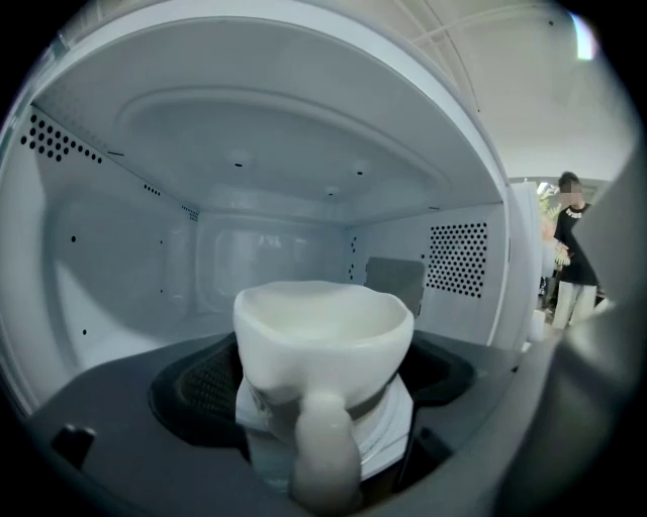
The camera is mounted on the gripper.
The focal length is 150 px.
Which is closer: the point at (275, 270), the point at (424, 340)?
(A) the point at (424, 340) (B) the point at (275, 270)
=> (A) the point at (424, 340)
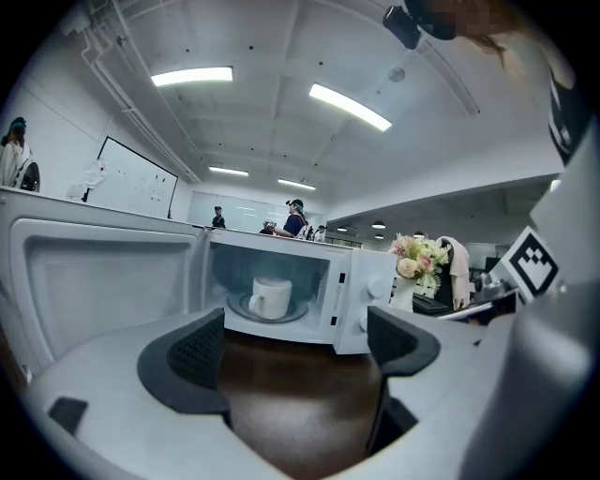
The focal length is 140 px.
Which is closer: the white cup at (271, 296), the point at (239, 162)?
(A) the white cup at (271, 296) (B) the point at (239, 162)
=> (A) the white cup at (271, 296)
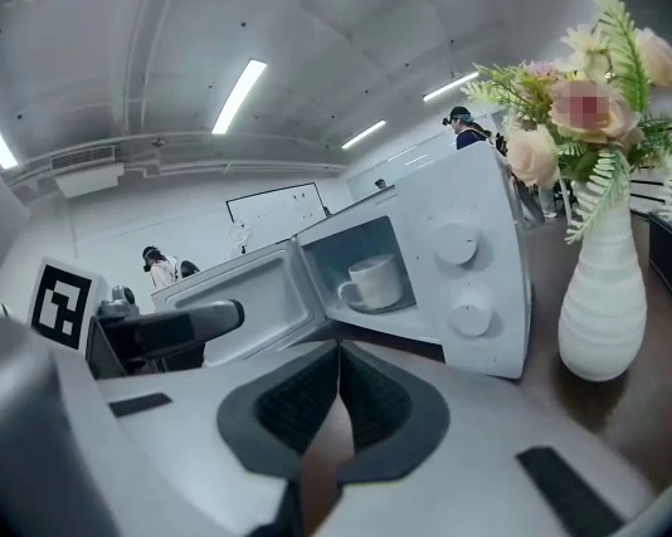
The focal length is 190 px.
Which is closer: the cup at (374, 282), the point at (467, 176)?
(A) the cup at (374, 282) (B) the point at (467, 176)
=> (B) the point at (467, 176)
